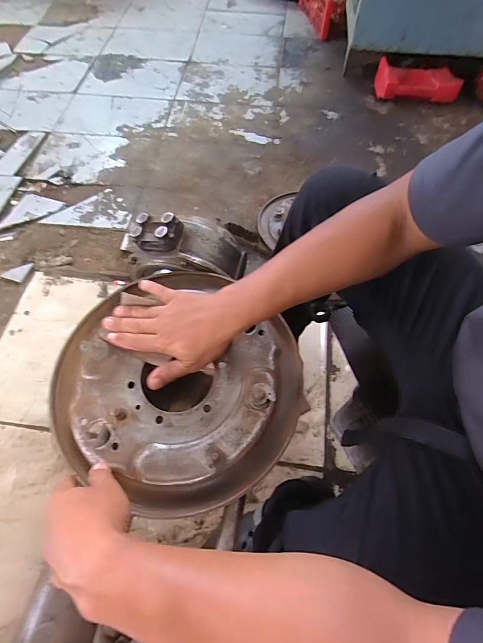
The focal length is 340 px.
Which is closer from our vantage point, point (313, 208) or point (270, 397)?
point (270, 397)

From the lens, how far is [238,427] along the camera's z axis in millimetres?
397

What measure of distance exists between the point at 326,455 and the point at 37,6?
8.015 feet

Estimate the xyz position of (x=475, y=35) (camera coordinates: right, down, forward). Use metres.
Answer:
(0.753, -0.923, 1.108)

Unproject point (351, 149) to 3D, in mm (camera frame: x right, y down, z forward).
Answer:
(381, -596, 1192)

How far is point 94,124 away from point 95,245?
56.4 centimetres

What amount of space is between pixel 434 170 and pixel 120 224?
89.3cm

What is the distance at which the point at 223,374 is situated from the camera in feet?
1.405

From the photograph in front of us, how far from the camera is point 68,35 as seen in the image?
157.7 centimetres

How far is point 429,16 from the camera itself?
1.068 metres

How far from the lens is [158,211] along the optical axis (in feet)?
3.468

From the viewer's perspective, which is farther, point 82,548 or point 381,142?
point 381,142

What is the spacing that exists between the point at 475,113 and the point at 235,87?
89.3 centimetres

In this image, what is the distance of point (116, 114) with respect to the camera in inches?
50.05

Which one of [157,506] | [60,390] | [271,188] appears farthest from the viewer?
[271,188]

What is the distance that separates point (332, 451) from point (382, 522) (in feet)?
1.414

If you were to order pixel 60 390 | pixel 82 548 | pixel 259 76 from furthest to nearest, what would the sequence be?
pixel 259 76 > pixel 60 390 > pixel 82 548

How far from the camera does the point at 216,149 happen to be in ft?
3.868

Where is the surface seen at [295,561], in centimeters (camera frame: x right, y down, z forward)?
(3.8, 16.7, 23.9)

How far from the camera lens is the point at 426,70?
3.817ft

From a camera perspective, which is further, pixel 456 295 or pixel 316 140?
pixel 316 140

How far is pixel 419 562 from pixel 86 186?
1216 millimetres

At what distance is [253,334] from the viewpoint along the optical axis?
17.70 inches
